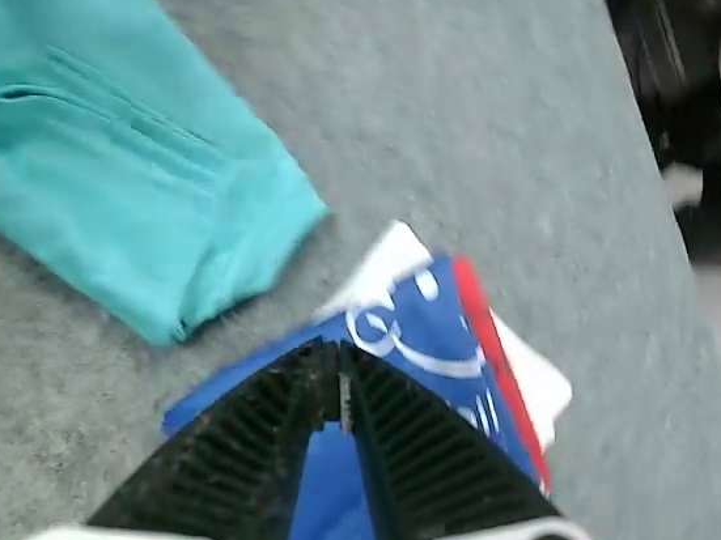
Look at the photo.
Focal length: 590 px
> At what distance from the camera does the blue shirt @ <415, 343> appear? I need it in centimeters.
29.6
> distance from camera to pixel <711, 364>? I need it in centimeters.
44.8
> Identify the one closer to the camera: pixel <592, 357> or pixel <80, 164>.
pixel <80, 164>
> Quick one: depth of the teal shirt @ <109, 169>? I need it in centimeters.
28.1
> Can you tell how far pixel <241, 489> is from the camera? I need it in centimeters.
9.0
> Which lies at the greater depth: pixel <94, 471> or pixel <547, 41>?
pixel <547, 41>
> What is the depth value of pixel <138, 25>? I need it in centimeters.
28.1
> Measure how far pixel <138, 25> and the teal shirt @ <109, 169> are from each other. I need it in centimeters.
6.8
